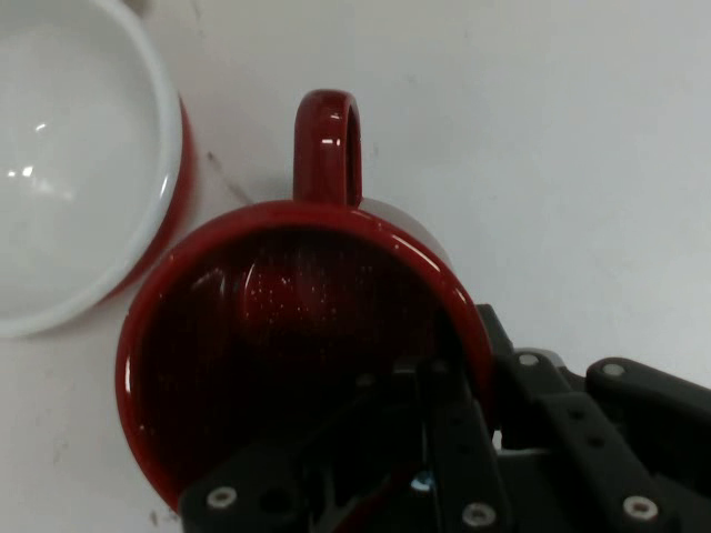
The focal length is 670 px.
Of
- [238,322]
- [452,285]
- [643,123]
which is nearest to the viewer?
[452,285]

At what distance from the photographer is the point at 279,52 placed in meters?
0.32

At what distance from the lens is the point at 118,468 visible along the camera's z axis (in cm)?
32.3

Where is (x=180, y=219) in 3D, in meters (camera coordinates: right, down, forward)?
(-0.084, -0.022, 0.321)

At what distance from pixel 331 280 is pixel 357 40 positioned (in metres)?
0.14

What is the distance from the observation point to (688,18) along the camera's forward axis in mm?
296

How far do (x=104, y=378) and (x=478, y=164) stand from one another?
0.21m

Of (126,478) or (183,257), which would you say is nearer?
(183,257)

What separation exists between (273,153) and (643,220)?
168mm

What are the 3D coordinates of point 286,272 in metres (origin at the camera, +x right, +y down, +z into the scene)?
(-0.024, 0.002, 0.229)

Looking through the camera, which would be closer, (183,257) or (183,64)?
(183,257)

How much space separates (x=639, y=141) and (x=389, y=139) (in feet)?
0.36

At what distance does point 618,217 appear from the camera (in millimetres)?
292

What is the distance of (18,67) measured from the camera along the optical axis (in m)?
0.34

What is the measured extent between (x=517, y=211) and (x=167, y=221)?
161 mm

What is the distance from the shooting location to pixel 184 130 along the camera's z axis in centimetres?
31.4

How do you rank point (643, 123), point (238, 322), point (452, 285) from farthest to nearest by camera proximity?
1. point (643, 123)
2. point (238, 322)
3. point (452, 285)

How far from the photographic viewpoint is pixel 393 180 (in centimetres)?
31.1

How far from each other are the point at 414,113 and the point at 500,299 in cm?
9.4

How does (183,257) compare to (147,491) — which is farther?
(147,491)

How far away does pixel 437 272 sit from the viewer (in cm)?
15.8

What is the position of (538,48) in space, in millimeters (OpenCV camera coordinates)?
(82, -98, 305)

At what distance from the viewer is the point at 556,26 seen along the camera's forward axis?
11.97 inches
